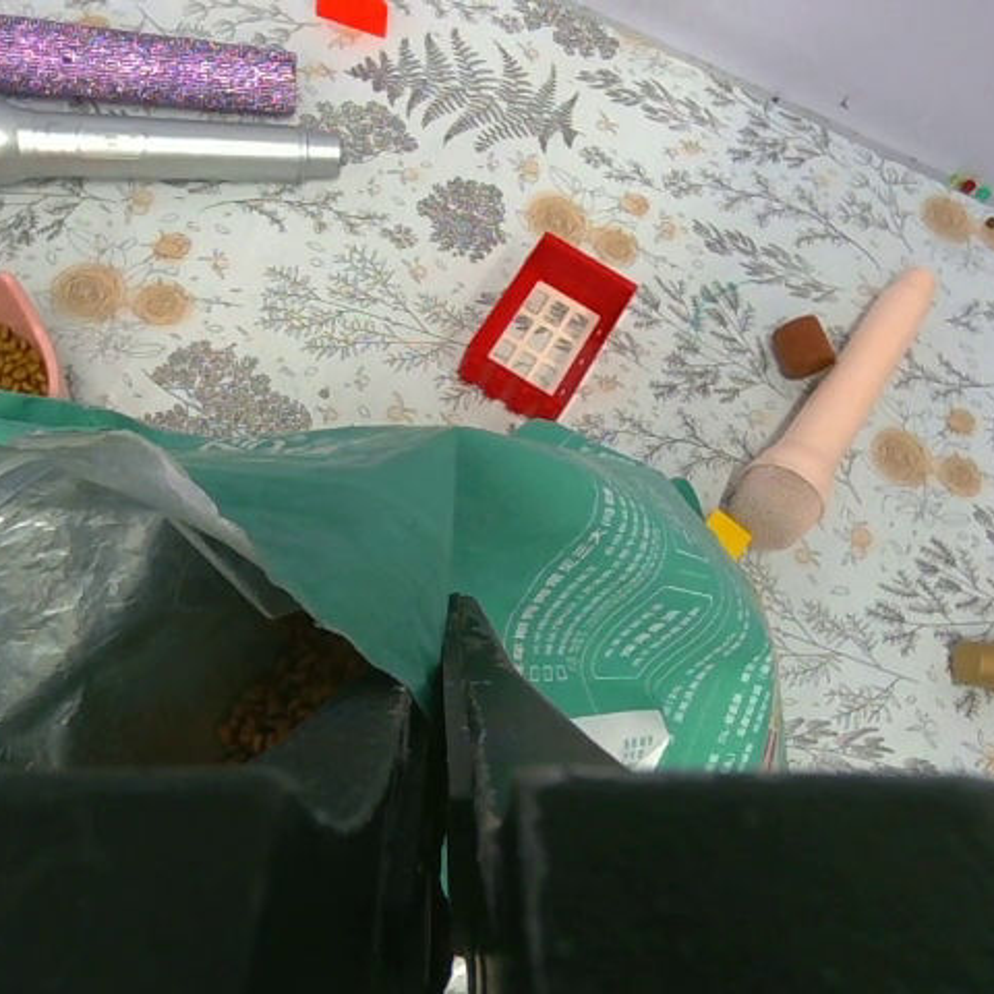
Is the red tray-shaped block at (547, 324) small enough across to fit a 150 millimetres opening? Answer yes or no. Yes
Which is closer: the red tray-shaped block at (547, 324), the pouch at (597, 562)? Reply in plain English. Between the red tray-shaped block at (547, 324) and the pouch at (597, 562), the one that comes first in depth is the pouch.
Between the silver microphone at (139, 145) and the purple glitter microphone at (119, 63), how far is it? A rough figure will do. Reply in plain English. The actual distance between the purple glitter microphone at (119, 63) and the silver microphone at (139, 145) is close to 54 millimetres.
